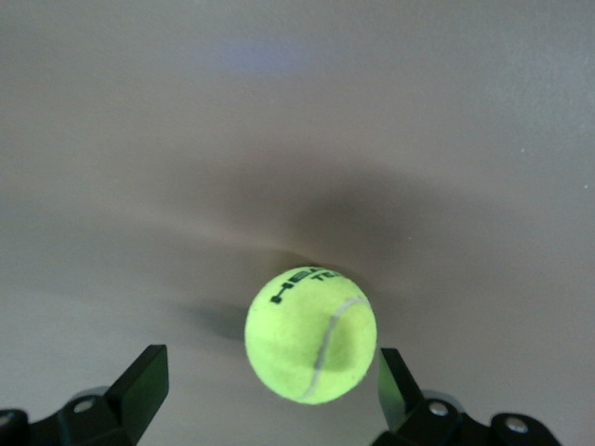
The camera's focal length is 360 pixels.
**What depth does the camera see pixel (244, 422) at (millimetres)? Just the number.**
238

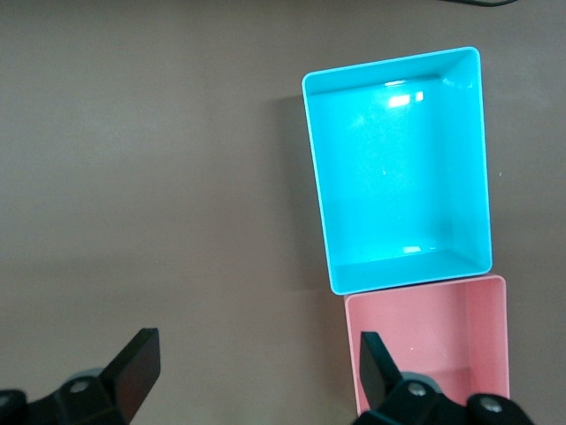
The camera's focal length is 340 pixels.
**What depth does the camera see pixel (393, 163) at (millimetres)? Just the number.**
574

